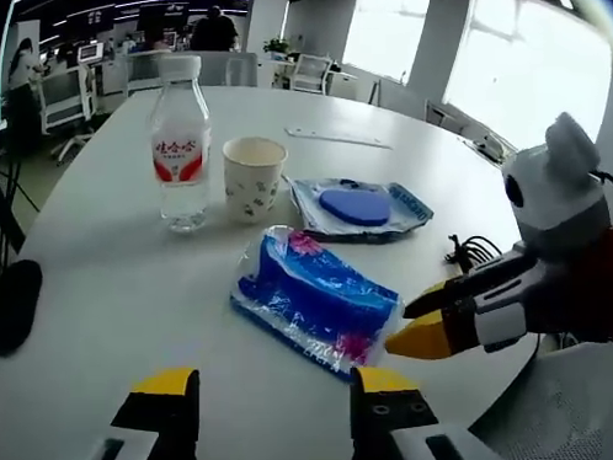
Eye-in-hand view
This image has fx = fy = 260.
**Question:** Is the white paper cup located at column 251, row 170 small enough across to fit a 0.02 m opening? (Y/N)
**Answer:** N.

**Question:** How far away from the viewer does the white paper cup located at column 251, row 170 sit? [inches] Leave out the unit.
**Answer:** 9.0

